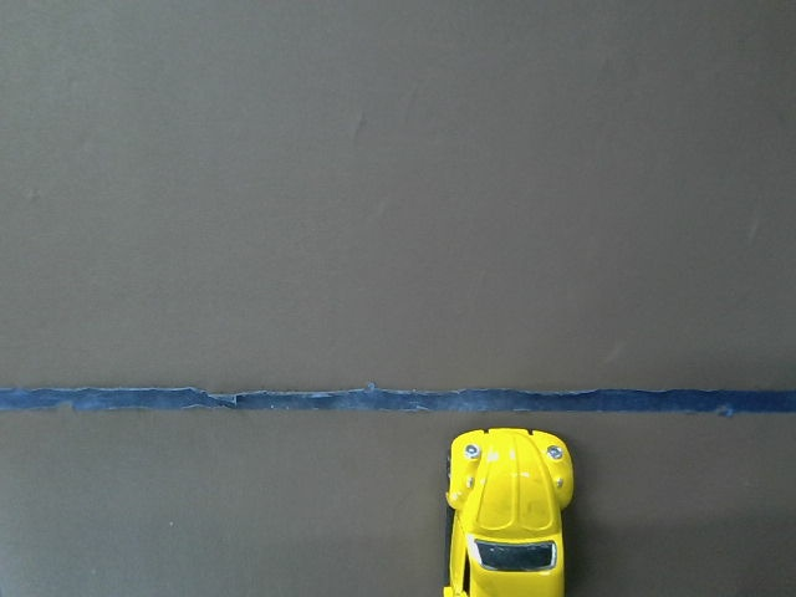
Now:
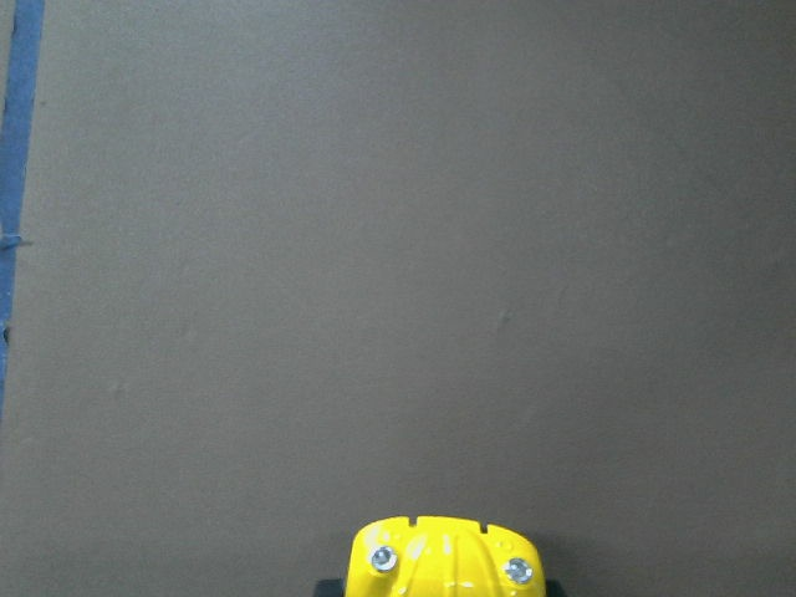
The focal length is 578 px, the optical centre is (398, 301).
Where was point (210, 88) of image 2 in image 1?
out of view
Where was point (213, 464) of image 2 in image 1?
[124, 255]
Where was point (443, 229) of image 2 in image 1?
[304, 36]
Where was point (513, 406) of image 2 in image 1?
[371, 198]
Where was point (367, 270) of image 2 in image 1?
[237, 79]
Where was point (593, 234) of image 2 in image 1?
[444, 36]
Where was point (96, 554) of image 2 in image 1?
[42, 328]
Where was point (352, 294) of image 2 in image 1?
[225, 102]
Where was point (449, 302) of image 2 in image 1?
[313, 107]
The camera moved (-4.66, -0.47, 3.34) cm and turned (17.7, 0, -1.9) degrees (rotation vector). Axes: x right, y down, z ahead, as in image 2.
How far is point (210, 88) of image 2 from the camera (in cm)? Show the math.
In image 1: out of view, so can't triangulate
Depth ~ 19.8 cm
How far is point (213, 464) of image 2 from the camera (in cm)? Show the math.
In image 1: (124, 255)
Lens distortion: small
With the camera's turn undone = (124, 255) rotated by (-17.7, 0, 1.9) degrees = (117, 427)
Disparity in x = 117 - 213 = -96 px
Pixels from centre = 117 - 398 = -281 px
Depth = (focal length * move right - pixels from centre * move ahead) / disparity = (578 * (-4.66) - (-281) * 3.34) / (-96) = (-2693.48 - (-938.54)) / (-96) = -1754.94 / (-96) = 18.3 cm
